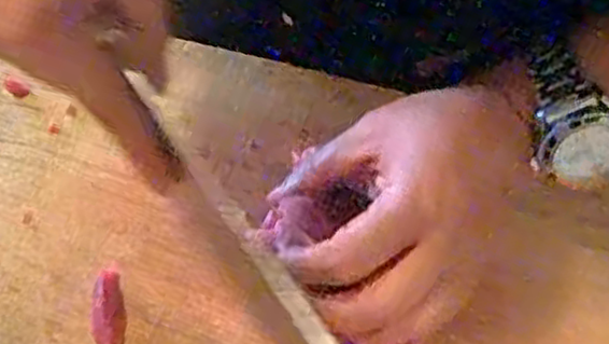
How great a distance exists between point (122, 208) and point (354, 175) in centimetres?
12.2

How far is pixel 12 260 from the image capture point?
377mm

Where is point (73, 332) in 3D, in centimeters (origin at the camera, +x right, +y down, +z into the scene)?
(-11.0, 7.6, 36.6)

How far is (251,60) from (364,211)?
0.425ft

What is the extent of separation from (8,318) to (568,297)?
269 millimetres

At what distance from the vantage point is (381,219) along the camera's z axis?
1.107 feet

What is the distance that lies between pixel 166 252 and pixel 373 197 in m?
0.113

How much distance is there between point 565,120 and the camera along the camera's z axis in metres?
0.337

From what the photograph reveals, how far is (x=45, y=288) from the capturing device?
1.228ft

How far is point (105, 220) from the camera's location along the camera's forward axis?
0.386 meters

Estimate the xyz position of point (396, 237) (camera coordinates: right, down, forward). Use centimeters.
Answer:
(4.0, 2.9, 34.3)

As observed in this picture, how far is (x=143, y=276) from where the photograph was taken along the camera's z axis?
0.379m

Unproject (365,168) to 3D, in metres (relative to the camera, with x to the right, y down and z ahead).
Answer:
(0.027, -0.001, 0.349)

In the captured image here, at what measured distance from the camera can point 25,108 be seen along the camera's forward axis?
0.401 metres

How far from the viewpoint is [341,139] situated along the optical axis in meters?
0.363

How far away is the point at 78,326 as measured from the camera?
1.204 ft

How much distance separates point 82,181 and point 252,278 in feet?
0.327
